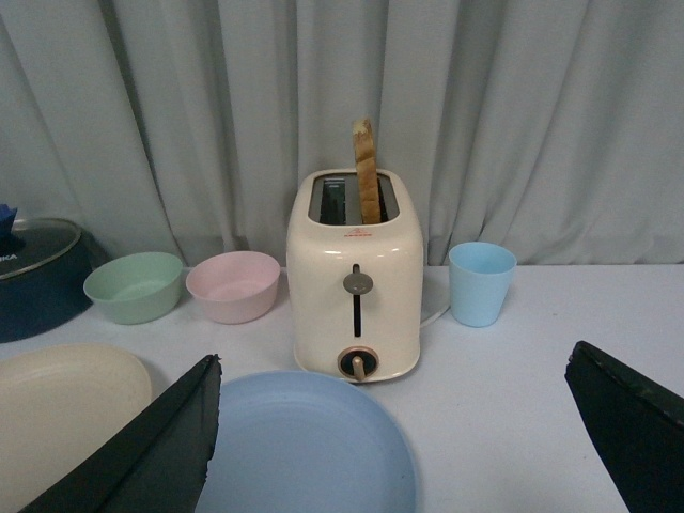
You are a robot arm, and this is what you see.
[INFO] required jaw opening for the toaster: 12 cm.
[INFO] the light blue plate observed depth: 38 cm.
